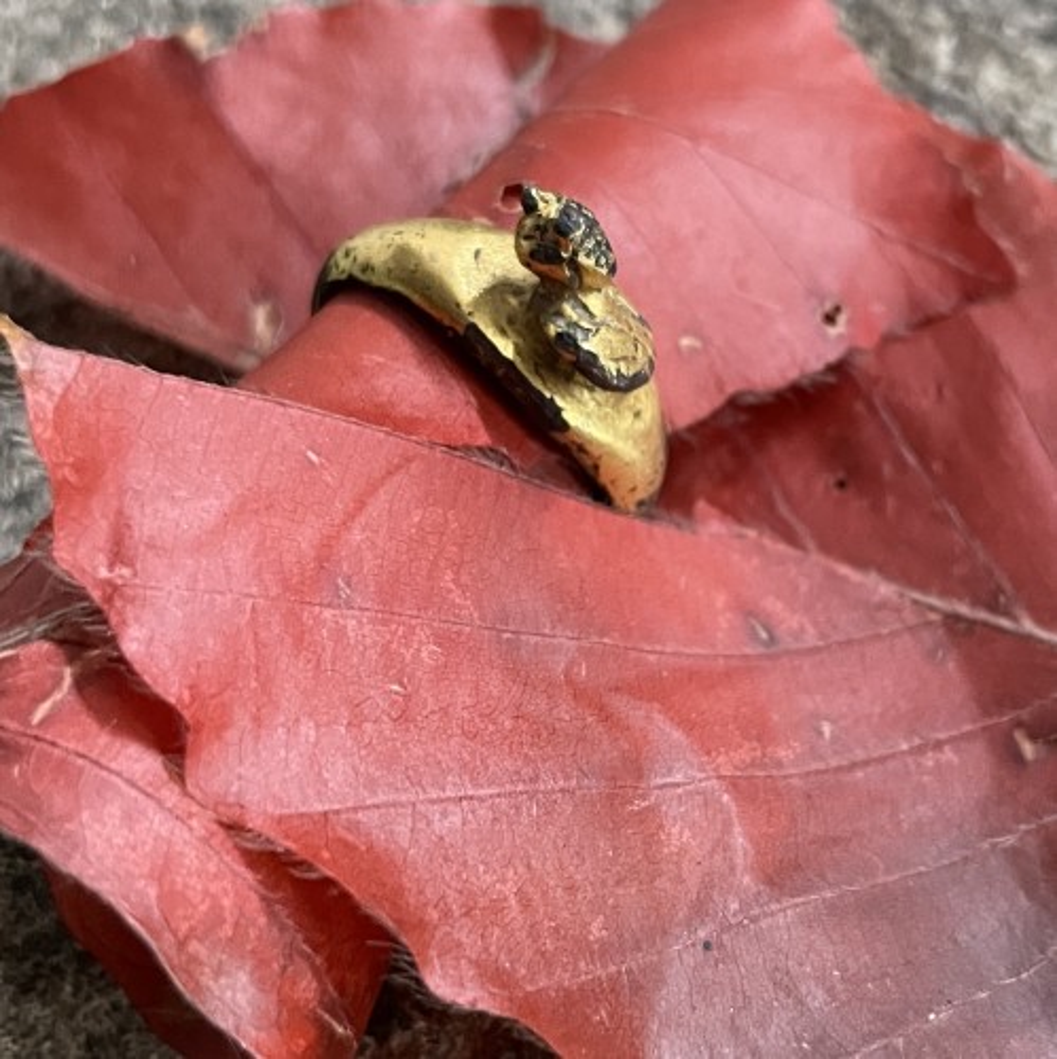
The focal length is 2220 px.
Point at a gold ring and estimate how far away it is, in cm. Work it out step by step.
Position in the image: (532, 325)
Opposite edges: (392, 223), (664, 439)
Size in the image = sqrt((664 - 392)**2 + (439 - 223)**2) = 347 px
Actual size ~ 1.9 cm
Distance = focal length * actual size / size in the image = 2220 * 1.9 / 347 = 12.2 cm
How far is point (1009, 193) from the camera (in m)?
0.140
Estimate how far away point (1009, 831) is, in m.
0.125
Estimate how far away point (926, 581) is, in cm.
13.5
